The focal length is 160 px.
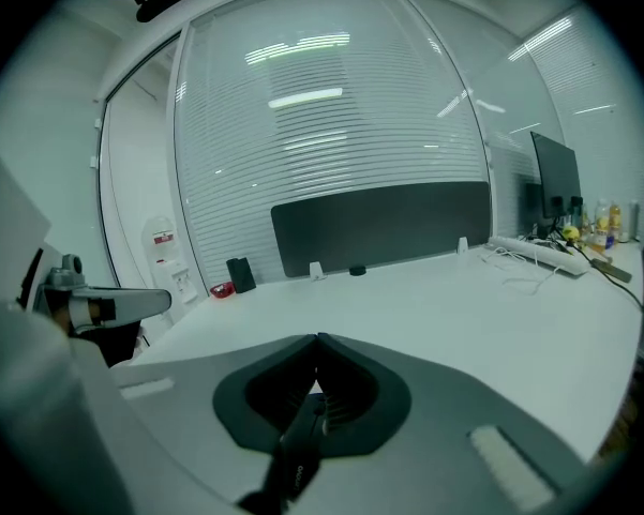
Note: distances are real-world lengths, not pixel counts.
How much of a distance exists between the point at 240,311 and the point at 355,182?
516 mm

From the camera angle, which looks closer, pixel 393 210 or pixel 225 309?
pixel 225 309

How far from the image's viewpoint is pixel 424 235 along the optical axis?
0.479 metres

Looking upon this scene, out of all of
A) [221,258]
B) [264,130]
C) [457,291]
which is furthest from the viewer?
[221,258]

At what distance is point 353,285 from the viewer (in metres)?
0.442

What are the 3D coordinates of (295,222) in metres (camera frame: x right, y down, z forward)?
(-0.081, -0.108, 0.483)

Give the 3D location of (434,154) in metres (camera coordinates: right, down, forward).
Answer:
(0.392, -0.355, 0.442)

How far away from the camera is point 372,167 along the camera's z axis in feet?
1.549

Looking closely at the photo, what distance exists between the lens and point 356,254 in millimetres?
504

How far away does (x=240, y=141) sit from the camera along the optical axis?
455 millimetres

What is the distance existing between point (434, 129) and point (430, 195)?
0.263 m

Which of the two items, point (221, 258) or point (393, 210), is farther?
point (221, 258)

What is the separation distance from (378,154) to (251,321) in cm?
60.8

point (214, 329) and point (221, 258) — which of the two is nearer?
point (214, 329)

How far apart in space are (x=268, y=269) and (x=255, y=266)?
0.051 m

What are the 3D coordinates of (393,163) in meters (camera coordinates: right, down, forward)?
(0.236, -0.308, 0.463)

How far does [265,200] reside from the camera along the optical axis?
51.1cm

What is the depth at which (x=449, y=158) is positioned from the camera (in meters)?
0.440

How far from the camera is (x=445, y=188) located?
435 mm

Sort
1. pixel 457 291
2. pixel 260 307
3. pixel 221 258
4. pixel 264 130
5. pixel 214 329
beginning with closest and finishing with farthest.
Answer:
pixel 457 291 → pixel 214 329 → pixel 260 307 → pixel 264 130 → pixel 221 258

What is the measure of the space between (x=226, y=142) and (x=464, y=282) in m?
0.842

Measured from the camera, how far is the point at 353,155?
1.527 feet

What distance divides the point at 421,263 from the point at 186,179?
91.1 cm
